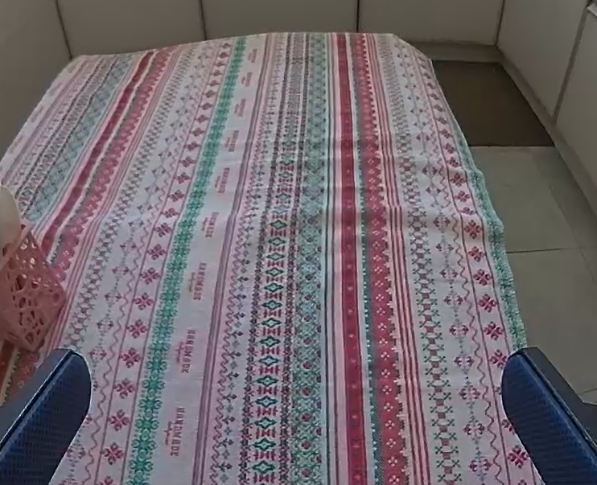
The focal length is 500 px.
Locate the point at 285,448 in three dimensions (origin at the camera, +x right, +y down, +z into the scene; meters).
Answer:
(-0.010, 0.156, 0.351)

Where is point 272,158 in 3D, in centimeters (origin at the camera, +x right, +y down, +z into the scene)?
(-3.1, -9.8, 57.1)

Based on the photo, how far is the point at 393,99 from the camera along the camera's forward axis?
0.64 meters

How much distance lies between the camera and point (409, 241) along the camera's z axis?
475 millimetres

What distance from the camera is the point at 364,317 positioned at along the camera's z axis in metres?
0.43

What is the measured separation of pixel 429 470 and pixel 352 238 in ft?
0.77

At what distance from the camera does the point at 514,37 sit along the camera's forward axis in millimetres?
1133

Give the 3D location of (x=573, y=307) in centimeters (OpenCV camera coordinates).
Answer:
(49.6, 12.4, 79.2)

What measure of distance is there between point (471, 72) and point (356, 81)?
81.1cm

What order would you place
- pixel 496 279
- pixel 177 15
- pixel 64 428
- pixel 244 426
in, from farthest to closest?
pixel 177 15
pixel 496 279
pixel 244 426
pixel 64 428

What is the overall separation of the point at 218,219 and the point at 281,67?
320mm

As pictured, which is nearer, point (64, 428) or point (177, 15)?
point (64, 428)

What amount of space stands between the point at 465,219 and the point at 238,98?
13.86 inches

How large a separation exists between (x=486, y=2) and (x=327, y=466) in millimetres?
1249

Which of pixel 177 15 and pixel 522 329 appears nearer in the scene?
pixel 522 329

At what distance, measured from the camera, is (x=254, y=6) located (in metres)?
1.17

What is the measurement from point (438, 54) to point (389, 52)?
0.67 meters

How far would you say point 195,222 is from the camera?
501 millimetres

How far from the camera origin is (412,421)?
36.1cm

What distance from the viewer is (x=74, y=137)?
23.99 inches

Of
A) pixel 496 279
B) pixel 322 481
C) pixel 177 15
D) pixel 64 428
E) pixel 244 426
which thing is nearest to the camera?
pixel 64 428

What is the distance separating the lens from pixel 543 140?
1106mm

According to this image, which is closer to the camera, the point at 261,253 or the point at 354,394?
the point at 354,394
